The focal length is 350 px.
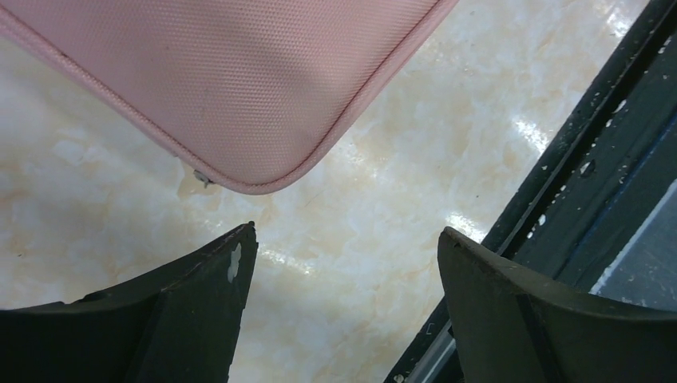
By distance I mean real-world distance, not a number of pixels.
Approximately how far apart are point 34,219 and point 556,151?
41.6 cm

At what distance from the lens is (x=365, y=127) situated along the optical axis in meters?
0.264

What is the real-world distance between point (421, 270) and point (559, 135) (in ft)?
0.582

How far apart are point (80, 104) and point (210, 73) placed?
0.138m

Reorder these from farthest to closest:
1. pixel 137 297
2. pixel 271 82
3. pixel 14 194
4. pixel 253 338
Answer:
pixel 253 338, pixel 14 194, pixel 271 82, pixel 137 297

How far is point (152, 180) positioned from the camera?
0.237 meters

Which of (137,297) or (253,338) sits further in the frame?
(253,338)

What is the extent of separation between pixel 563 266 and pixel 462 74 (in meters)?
0.228

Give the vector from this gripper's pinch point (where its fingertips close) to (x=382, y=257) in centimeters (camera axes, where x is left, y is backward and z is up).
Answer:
(-3.3, -15.1, -3.8)

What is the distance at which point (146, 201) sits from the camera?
0.240 m

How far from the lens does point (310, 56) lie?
14.3cm

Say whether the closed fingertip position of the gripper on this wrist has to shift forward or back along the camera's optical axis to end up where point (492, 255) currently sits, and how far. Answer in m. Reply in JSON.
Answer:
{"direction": "back", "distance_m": 0.042}

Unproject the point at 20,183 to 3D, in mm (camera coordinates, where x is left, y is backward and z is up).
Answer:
(207, -218, 5)

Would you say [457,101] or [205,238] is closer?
[205,238]

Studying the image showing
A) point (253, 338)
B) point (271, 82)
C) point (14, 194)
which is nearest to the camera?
point (271, 82)

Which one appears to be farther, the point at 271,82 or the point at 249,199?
the point at 249,199

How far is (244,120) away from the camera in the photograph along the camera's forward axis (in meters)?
0.143

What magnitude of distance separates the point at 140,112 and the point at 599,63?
358 mm

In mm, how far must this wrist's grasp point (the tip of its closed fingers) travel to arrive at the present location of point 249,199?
130

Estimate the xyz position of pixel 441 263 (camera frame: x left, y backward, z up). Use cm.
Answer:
(-4.1, -14.4, -3.0)

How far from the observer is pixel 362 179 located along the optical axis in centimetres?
27.6

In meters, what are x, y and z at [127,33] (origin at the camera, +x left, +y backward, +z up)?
(0.079, -0.124, 0.058)

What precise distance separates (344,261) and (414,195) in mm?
82

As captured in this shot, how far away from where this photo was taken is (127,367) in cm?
6.5

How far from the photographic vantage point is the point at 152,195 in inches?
9.42

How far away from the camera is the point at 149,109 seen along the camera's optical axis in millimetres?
135

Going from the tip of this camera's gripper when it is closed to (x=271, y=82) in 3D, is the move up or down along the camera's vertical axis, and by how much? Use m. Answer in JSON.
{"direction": "up", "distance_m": 0.064}
